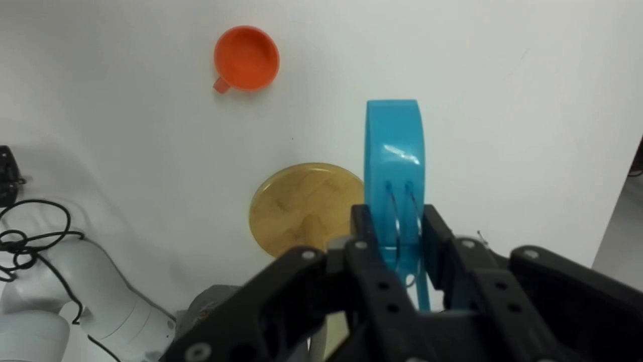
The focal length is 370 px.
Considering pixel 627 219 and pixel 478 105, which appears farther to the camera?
pixel 627 219

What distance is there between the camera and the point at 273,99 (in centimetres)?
39.5

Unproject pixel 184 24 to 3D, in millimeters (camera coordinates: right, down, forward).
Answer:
(-130, -148, 346)

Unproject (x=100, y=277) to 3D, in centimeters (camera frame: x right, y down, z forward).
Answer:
(-28.3, 12.2, 47.0)

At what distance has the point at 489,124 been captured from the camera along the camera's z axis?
1.444ft

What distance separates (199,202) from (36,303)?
0.230 meters

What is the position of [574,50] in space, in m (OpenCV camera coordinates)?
(0.272, -0.142, 0.400)

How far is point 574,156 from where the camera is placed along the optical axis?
0.480 meters

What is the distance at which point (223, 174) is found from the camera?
44.1 cm

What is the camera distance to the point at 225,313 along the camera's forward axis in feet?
0.309

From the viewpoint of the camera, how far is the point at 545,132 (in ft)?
1.492

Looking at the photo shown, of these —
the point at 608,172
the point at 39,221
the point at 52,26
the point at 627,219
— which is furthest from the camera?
the point at 627,219

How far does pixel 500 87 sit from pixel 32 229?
0.585 m

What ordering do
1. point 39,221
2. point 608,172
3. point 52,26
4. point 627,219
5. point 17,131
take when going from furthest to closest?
point 627,219 → point 608,172 → point 39,221 → point 17,131 → point 52,26

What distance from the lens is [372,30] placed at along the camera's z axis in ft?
1.204

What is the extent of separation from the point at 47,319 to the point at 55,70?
29.0 centimetres

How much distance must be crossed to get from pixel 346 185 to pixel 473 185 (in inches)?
6.92

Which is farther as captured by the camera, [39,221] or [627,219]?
[627,219]

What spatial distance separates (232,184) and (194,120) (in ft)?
0.295

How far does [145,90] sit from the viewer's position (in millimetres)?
377

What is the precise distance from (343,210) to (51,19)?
356mm

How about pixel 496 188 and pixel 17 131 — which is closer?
pixel 17 131

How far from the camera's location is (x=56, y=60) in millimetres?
354
